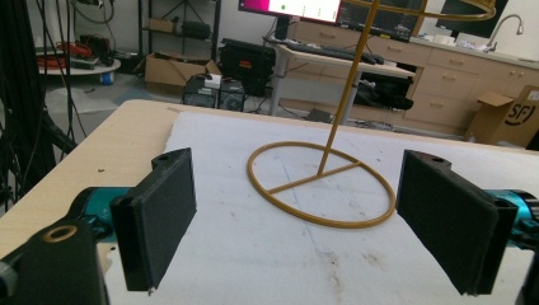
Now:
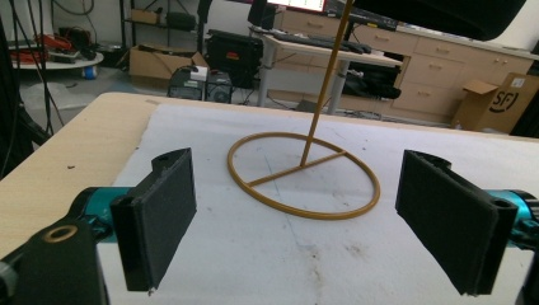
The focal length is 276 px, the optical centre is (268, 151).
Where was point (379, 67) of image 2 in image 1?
[391, 78]
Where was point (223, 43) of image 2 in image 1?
[236, 52]
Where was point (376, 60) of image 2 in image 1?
[389, 71]
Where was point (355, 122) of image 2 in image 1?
[369, 133]
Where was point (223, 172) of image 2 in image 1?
[243, 179]
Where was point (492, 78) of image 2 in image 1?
[508, 90]
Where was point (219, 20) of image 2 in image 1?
[233, 30]
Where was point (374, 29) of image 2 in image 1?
[387, 40]
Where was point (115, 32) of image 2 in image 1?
[132, 40]
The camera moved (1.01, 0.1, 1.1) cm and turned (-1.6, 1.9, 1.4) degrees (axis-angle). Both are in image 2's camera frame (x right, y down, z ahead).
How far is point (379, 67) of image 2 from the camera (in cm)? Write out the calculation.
In image 1: (391, 78)
Lens distortion: small
Without the rotation = (391, 78) rotated by (1.6, -1.9, -1.4) degrees = (379, 68)
Disparity in y = 68 - 67 = 1 px, too small to triangulate
Depth by eye ≈ 267.9 cm
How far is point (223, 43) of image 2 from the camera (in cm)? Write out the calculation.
In image 1: (236, 52)
Lens distortion: small
Without the rotation = (236, 52) rotated by (1.6, -1.9, -1.4) degrees = (224, 44)
Disparity in x = 224 - 223 = 1 px, too small to triangulate
Depth by eye ≈ 251.6 cm
